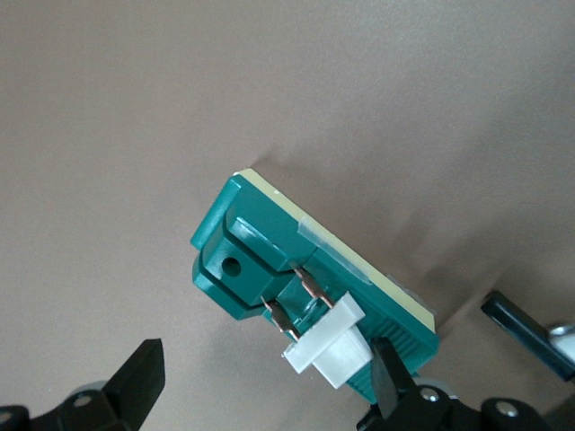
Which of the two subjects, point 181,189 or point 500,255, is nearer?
point 500,255

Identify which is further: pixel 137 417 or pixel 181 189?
pixel 181 189

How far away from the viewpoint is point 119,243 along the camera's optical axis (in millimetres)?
218

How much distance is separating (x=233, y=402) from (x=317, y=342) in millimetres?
117

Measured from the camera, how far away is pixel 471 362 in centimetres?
17.0

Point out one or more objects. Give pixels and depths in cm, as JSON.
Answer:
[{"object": "green switch", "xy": [243, 237], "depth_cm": 13.9}, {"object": "toggle", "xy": [328, 345], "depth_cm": 13.8}]

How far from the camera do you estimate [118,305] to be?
23.1 cm

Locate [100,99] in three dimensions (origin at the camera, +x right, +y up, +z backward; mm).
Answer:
(-109, 68, -197)

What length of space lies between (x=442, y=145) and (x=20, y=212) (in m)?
0.268

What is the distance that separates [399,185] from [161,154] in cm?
12.8

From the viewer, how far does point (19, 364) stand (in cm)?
27.8

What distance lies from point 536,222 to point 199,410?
227 millimetres

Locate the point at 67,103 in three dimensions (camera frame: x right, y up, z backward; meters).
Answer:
(-0.132, 0.067, -0.205)

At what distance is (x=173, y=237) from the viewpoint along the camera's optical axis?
0.671 ft

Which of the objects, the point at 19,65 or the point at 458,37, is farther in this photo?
the point at 19,65

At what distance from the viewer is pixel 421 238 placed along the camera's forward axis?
0.534ft

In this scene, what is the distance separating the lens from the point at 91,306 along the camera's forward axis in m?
0.238

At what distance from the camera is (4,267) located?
0.256 meters
